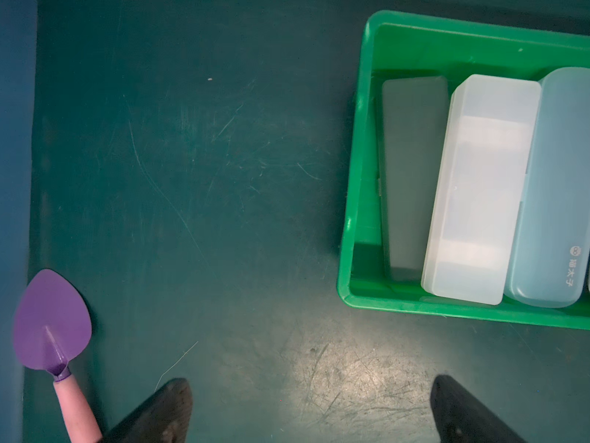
| Hand cam up/down from the gripper's centerline for the pale blue case at pixel x=561, y=184 | up |
| approach-axis distance from the fingertips to the purple shovel | 14.0 cm |
| claw tip to the grey case at pixel x=408, y=172 distance | 22.2 cm |
